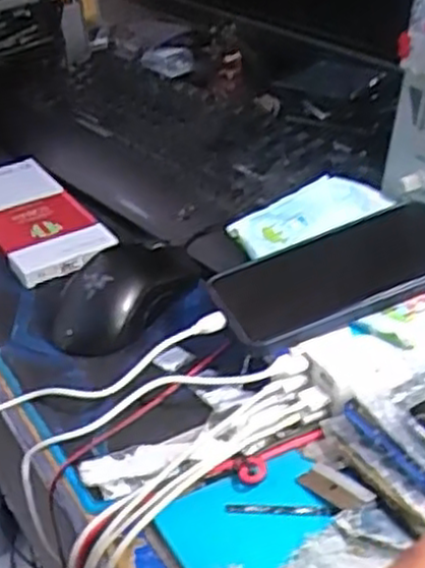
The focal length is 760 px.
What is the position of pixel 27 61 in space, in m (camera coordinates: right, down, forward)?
(-0.206, -0.244, 0.865)

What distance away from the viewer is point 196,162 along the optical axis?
69.6cm

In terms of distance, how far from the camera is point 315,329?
47.0cm

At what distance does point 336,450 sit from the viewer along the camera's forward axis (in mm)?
433

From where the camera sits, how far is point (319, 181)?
607mm

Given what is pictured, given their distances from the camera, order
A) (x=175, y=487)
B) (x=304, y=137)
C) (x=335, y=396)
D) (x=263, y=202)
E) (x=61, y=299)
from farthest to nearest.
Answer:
(x=304, y=137) > (x=263, y=202) > (x=61, y=299) > (x=335, y=396) > (x=175, y=487)

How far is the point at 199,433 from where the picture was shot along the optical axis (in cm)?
44.9

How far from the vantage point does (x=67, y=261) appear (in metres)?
0.60

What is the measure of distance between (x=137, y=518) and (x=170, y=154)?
15.90 inches

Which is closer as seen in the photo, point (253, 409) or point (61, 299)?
point (253, 409)

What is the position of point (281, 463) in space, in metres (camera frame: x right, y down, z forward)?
(0.039, 0.102, 0.429)

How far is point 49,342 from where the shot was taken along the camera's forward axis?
0.54 metres

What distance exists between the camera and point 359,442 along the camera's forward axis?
41.9 cm

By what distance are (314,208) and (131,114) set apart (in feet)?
0.94

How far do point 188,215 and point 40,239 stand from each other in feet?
0.41

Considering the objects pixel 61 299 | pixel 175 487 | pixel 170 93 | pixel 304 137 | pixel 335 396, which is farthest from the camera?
pixel 170 93

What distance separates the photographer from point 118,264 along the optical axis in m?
0.55

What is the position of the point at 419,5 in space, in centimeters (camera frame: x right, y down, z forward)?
(12.5, -16.8, 51.0)

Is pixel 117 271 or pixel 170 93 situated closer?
pixel 117 271

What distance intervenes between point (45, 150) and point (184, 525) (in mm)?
484

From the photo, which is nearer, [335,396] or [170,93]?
[335,396]

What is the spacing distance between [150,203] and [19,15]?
308 mm

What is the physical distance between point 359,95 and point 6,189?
0.33 metres
